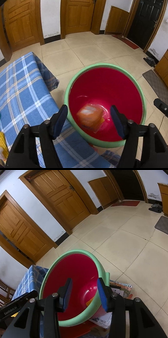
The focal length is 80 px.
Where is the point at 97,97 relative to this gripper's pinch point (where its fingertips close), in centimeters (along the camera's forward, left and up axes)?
(24.6, -5.3, -2.8)

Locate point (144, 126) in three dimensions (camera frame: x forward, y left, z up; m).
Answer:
(0.057, -0.064, -0.046)

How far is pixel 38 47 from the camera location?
1.271m

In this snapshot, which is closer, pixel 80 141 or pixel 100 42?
pixel 80 141

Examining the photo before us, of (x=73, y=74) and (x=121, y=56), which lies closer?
(x=73, y=74)

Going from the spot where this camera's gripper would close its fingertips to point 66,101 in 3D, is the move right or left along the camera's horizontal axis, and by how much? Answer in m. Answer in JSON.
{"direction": "left", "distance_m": 0.048}

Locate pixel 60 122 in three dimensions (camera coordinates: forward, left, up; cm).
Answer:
(8.6, 2.9, -4.6)

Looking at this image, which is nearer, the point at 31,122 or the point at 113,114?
the point at 113,114

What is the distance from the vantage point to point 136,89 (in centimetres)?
22.6

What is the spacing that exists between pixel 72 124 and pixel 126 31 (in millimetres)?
2714

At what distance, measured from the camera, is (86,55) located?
3.813 ft

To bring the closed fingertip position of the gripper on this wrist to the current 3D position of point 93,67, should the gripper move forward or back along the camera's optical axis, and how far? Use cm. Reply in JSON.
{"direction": "forward", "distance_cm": 12.0}

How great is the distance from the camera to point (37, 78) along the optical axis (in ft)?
0.611

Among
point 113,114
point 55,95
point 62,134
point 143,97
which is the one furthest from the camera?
point 55,95

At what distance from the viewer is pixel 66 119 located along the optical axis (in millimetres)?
140

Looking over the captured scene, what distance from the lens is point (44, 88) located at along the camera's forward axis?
17.2 cm

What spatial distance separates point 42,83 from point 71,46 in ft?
4.217

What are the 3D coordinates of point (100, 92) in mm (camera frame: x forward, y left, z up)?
(349, -72, -36)

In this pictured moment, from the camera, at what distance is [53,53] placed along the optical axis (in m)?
1.151

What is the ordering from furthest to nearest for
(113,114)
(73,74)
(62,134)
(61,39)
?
(61,39)
(73,74)
(62,134)
(113,114)

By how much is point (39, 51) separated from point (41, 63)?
116.7 cm

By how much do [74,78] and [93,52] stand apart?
1131mm

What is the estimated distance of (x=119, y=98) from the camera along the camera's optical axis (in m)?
0.314

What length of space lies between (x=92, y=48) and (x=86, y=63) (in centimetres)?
42.8

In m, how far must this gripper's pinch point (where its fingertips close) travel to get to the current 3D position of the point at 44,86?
0.122

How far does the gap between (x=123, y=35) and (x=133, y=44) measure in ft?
1.526

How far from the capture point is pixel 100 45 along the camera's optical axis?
1393 mm
